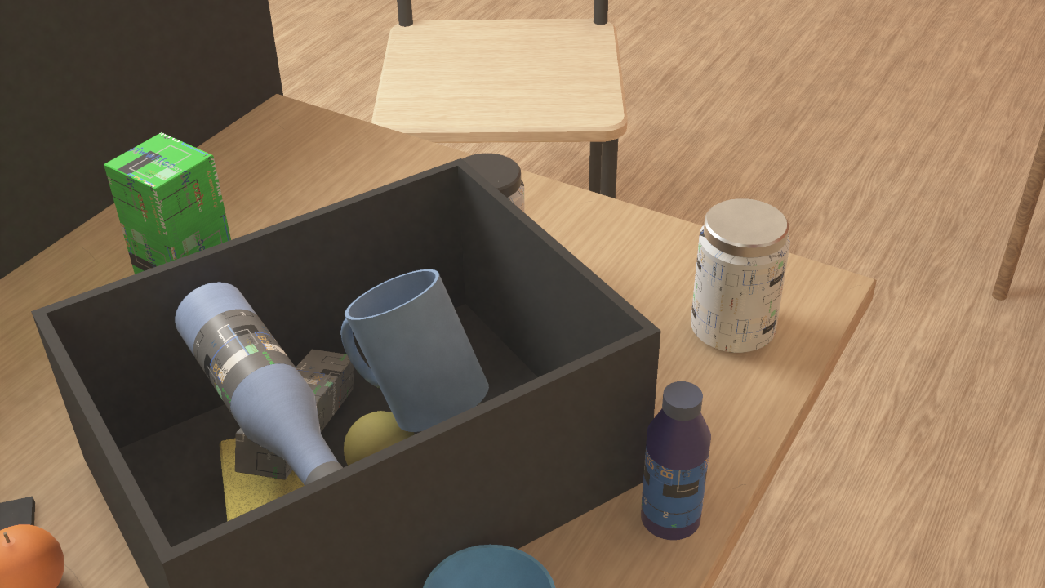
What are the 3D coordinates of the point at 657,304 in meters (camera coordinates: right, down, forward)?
(0.138, 0.010, 1.198)

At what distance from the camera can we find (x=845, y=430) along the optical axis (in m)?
2.057

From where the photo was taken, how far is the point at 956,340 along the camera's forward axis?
7.340 ft

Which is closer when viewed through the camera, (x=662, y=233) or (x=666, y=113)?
(x=662, y=233)

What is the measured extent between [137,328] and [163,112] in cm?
46.7

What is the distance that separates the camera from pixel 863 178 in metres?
2.674

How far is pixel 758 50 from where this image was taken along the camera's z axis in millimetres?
3164

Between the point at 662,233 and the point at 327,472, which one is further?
the point at 662,233

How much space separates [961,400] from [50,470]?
1620 mm

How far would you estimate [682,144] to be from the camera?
9.182 ft

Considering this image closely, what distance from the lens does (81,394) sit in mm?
860

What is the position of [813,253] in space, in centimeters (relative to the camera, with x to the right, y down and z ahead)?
(61.0, -8.5, 245.7)

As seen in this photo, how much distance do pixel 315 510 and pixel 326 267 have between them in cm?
32.7

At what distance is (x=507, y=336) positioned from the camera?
1.138m

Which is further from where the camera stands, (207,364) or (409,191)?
(409,191)

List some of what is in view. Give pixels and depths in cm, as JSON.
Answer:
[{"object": "jar", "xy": [740, 275], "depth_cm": 107.2}]

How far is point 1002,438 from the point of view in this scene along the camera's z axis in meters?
2.037

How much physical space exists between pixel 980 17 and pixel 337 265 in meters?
2.764
